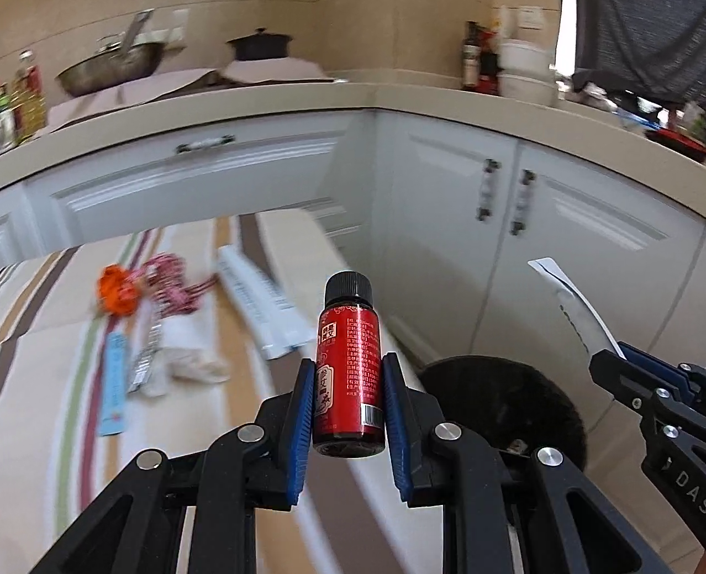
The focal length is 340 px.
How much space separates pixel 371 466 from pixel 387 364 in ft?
0.30

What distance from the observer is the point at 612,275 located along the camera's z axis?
412 millimetres

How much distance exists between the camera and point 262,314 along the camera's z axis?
0.25 meters

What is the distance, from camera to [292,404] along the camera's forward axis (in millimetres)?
91

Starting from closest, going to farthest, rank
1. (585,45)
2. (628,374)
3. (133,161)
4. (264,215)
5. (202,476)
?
(202,476), (628,374), (264,215), (133,161), (585,45)

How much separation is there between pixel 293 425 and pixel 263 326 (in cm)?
17.3

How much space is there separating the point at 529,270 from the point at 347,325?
0.54 meters

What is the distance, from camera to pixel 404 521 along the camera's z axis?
0.456ft

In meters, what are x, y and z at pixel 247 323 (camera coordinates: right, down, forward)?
(-0.085, 0.030, 0.264)

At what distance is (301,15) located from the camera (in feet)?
3.16

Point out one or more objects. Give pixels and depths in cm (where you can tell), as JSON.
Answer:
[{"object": "blue packet", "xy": [114, 391], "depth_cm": 18.3}, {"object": "long white packet", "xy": [261, 311], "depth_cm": 25.6}, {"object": "striped tablecloth", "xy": [12, 410]}, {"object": "white tissue", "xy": [183, 364], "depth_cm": 19.8}, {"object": "orange wrapper", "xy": [117, 292], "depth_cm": 24.8}, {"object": "red checked ribbon", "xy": [174, 283], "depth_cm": 27.0}]

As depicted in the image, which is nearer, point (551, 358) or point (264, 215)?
point (264, 215)

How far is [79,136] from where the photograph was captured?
0.41m

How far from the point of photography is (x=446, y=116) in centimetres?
57.3

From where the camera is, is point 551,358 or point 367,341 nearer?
point 367,341

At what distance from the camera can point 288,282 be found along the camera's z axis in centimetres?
31.5

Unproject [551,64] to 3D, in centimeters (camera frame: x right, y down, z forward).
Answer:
(57.9, -64.2, 70.0)

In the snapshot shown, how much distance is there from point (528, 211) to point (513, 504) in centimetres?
55.4
